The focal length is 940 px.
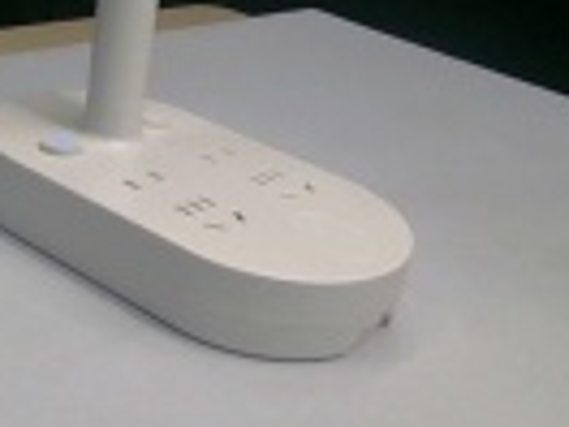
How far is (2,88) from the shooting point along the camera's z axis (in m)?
0.48

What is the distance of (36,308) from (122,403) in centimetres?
5.4

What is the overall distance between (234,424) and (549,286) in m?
0.18

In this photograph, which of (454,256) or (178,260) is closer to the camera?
(178,260)

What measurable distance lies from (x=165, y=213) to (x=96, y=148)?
0.06 metres

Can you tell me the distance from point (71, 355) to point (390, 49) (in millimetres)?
456

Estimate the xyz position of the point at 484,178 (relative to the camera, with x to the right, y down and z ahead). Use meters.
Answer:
(0.101, -0.017, 0.490)

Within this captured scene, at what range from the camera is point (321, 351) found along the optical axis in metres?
0.30

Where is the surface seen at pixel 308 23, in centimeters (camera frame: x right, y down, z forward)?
(1.6, -14.1, 71.4)

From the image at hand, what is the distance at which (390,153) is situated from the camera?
1.636 ft

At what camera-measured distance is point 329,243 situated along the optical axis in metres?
0.32

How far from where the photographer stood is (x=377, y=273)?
30.3 cm

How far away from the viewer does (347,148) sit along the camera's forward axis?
1.626 ft

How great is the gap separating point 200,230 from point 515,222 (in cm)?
19.5

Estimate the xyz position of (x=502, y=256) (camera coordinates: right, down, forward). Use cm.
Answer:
(9.2, 1.9, 41.2)

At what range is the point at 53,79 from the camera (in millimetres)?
512

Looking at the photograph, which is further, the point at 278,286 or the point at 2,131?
the point at 2,131

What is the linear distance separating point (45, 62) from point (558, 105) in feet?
1.09

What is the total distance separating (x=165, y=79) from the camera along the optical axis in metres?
0.54

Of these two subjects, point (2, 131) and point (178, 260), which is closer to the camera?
point (178, 260)

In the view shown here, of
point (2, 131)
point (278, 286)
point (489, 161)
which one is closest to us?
point (278, 286)

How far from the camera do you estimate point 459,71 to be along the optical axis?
66.3 cm

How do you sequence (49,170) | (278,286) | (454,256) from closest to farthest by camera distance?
(278,286), (49,170), (454,256)
